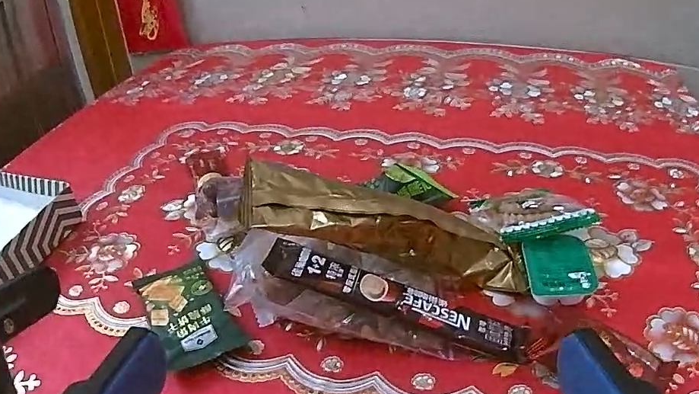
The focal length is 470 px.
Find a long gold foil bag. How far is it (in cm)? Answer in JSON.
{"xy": [284, 199], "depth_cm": 21.1}
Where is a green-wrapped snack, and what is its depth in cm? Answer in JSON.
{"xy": [186, 312], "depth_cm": 26.1}
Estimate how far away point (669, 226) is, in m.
0.300
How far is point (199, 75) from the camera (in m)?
0.643
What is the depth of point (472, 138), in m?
0.429
